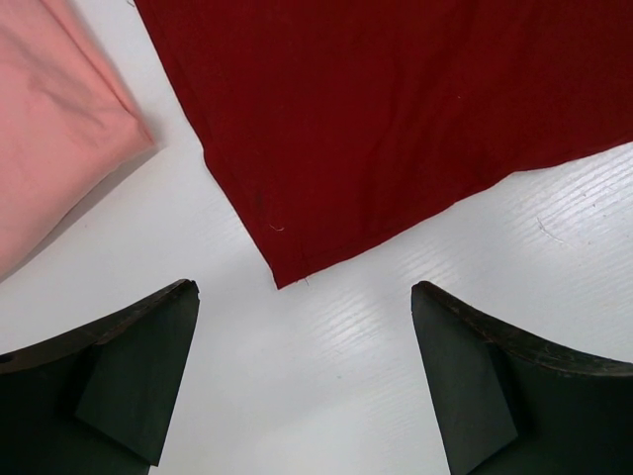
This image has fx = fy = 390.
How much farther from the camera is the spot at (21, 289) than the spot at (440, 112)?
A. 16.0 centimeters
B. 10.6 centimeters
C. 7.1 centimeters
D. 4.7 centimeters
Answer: C
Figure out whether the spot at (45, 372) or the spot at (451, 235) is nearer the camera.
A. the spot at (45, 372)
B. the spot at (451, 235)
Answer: A
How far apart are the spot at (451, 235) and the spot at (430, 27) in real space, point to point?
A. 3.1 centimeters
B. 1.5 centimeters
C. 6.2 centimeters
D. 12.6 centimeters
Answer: D
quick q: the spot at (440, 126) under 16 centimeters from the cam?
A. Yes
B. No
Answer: B
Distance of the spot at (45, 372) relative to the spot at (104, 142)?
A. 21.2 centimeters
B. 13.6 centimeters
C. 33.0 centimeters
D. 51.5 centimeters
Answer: A
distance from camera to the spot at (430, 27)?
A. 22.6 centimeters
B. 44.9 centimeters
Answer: A
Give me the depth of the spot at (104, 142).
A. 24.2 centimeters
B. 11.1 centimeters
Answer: A
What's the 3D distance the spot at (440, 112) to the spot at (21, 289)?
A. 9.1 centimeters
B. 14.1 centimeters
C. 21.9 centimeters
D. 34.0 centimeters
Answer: D
